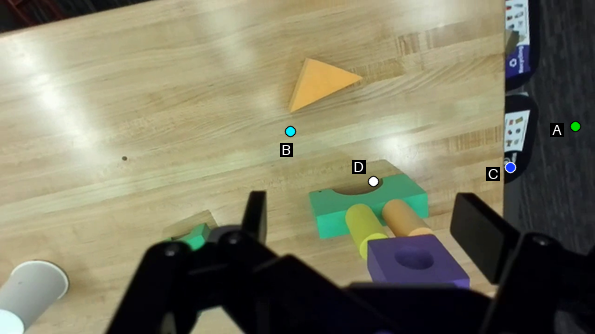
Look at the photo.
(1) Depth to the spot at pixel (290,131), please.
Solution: 49.0 cm
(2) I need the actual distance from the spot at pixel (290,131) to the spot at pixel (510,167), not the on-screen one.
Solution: 96.3 cm
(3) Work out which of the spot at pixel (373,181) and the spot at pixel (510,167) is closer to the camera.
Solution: the spot at pixel (373,181)
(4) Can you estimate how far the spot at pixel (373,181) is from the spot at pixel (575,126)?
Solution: 174.0 cm
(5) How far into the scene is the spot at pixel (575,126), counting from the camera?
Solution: 170.3 cm
